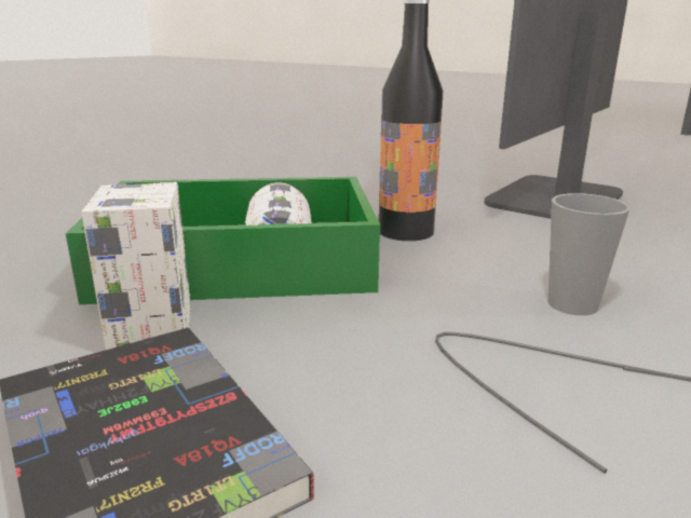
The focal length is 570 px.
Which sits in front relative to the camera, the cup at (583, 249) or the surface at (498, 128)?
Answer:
The cup at (583, 249)
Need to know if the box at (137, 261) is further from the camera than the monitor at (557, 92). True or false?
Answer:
False
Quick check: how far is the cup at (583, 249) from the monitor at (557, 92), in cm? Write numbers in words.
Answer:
Thirty-seven centimetres
